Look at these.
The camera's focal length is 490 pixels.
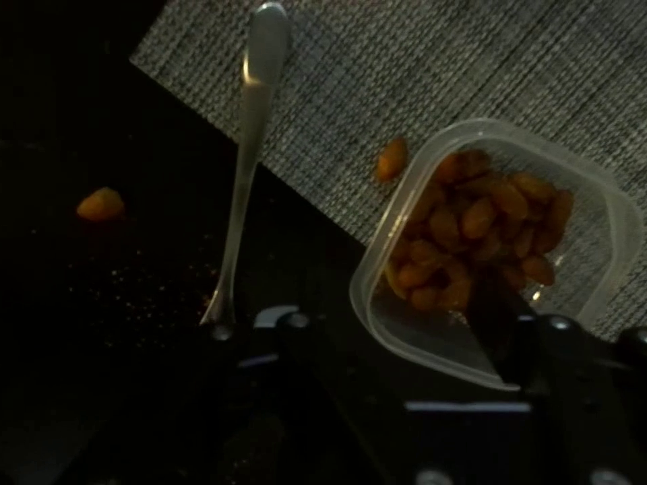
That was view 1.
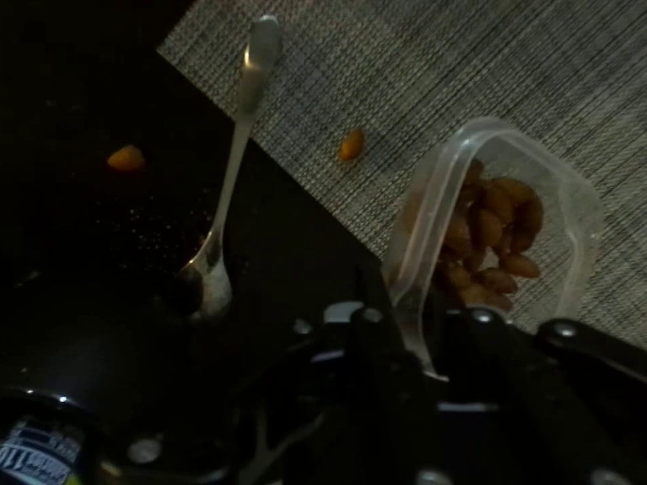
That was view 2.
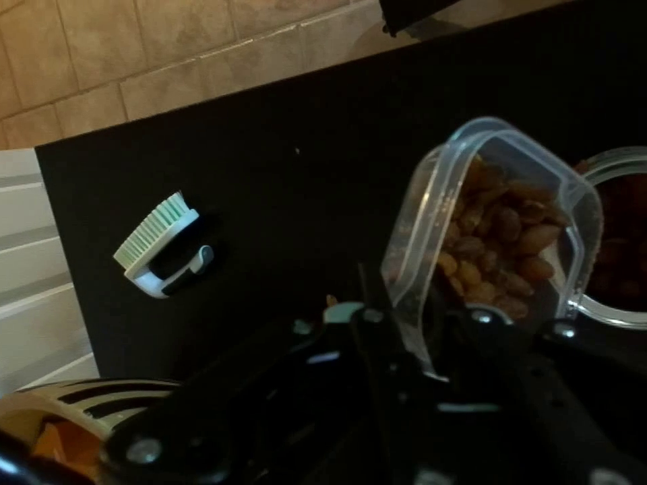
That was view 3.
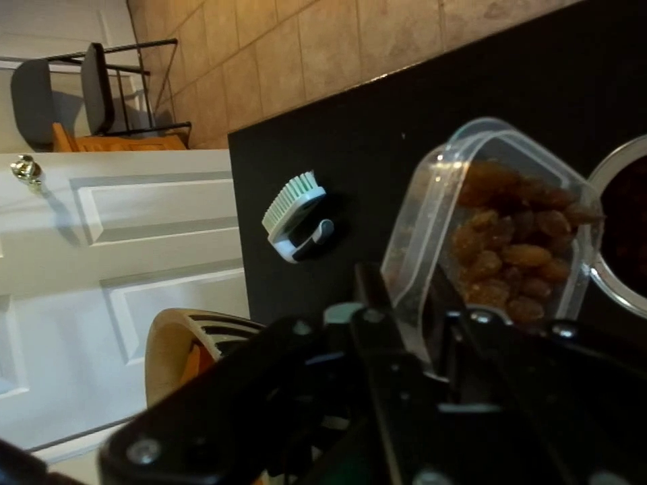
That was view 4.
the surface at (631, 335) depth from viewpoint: 29.5 centimeters
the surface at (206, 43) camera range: 240.5 centimeters
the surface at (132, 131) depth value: 276.7 centimeters
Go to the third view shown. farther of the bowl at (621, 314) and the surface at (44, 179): the surface at (44, 179)
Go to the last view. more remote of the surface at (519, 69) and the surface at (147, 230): the surface at (147, 230)
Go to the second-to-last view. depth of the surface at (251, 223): 41.9 centimeters
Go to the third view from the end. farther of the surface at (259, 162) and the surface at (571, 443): the surface at (259, 162)
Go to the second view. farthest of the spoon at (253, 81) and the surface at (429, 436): the spoon at (253, 81)
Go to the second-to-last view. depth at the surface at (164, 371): 52.0 centimeters
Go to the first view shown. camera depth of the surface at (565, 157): 19.8 centimeters
